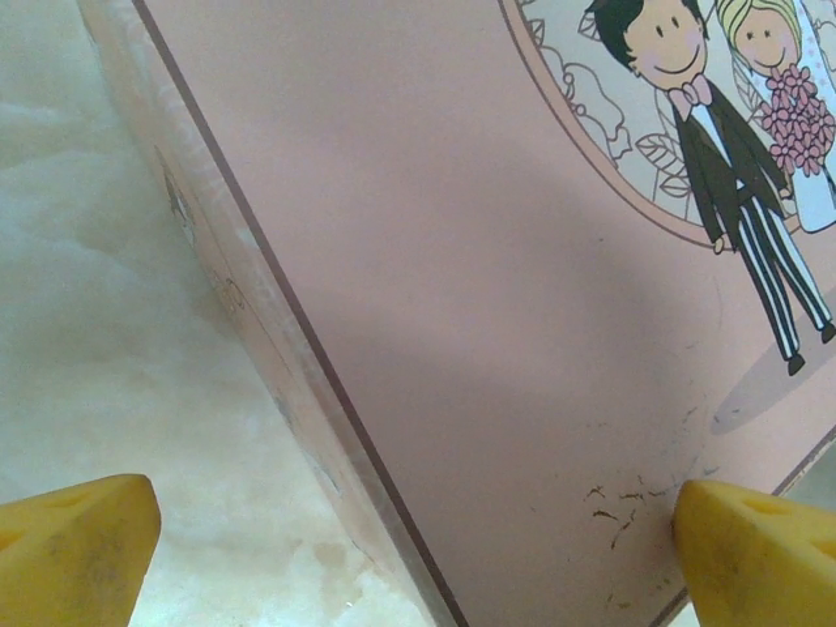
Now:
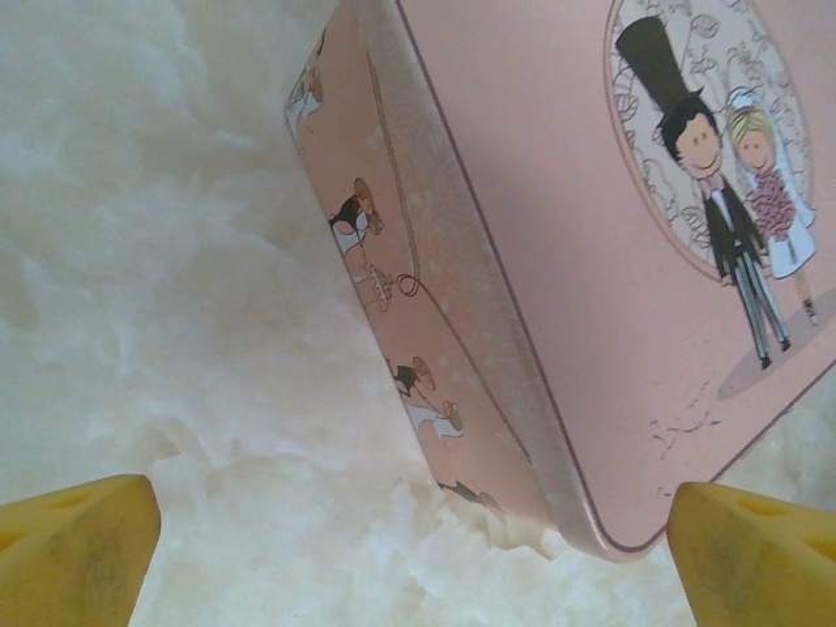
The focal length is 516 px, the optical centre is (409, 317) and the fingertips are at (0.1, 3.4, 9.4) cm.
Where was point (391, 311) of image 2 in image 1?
[243, 327]
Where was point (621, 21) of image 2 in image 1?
out of view
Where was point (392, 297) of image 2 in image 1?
[236, 309]
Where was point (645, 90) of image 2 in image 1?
out of view
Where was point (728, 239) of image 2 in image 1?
[722, 180]
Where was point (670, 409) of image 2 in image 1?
[627, 463]
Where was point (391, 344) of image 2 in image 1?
[261, 369]
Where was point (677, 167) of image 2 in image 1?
[627, 73]
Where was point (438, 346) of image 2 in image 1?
[285, 380]
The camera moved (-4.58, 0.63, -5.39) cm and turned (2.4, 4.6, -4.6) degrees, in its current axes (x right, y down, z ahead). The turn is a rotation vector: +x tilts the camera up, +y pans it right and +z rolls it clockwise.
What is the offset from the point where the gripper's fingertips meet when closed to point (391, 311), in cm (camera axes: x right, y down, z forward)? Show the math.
Same point in image 1: (243, 327)
Lens distortion: small
Without the rotation = (243, 327) rotated by (-2.4, -4.6, 4.6) degrees = (195, 334)
Parallax in x = 195 - 391 = -196 px
Pixels from centre = 195 - 409 = -214 px
Depth = (focal length * move right - pixels from centre * move ahead) / parallax = (516 * (-4.58) - (-214) * (-5.39)) / (-196) = (-2363.28 - 1153.46) / (-196) = -3516.74 / (-196) = 17.9 cm
Right of the camera = (x - centre x) * depth / focal length = (391 - 409) * 17.9 / 516 = -0.6 cm
Down from the camera = (y - centre y) * depth / focal length = (311 - 317) * 17.9 / 516 = -0.2 cm
From the fingertips = (right, down, depth) - fingertips = (-0.6, -0.2, 17.9) - (0.1, 3.4, 9.4) = (-0.7, -3.6, 8.5) cm
Would the fingertips close on that exact spot? no
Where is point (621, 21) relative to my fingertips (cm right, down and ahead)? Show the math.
Same point in image 1: out of view, so can't triangulate
Depth: about 15.7 cm
Right of the camera = (x - centre x) * depth / focal length = (621 - 409) * 15.7 / 516 = 6.5 cm
Down from the camera = (y - centre y) * depth / focal length = (21 - 317) * 15.7 / 516 = -9.0 cm
From the fingertips = (right, down, depth) - fingertips = (6.5, -9.0, 15.7) - (0.1, 3.4, 9.4) = (6.4, -12.4, 6.3) cm
Would the fingertips close on that exact spot? no
